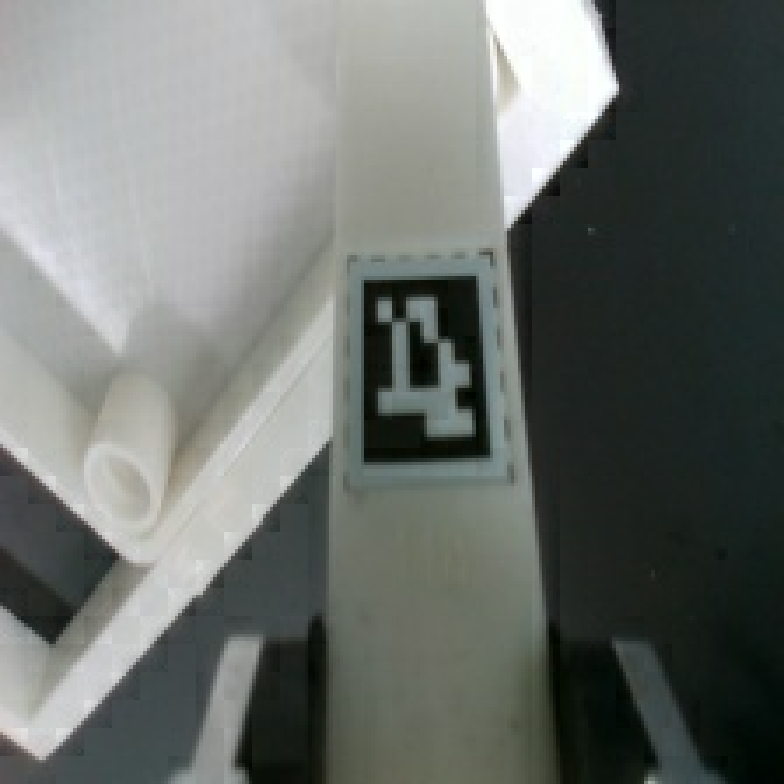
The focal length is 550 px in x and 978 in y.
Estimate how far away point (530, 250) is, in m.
0.22
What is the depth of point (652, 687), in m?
0.07
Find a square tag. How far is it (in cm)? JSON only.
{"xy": [425, 393], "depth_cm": 8.6}
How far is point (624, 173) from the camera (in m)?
0.20
